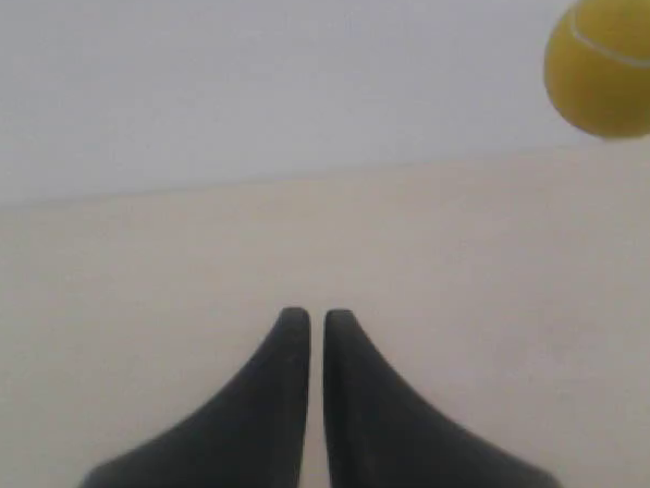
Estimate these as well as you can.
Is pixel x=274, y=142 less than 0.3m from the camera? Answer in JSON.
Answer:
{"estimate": false}
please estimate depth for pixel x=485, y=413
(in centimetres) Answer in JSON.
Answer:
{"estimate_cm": 35.5}
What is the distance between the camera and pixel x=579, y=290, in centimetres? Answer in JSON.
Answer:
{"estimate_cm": 45.0}
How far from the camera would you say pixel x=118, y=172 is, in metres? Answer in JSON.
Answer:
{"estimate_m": 0.702}
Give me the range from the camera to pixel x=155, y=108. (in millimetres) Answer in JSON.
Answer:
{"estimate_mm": 658}
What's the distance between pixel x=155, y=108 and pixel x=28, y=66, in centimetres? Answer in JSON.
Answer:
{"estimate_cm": 14.5}
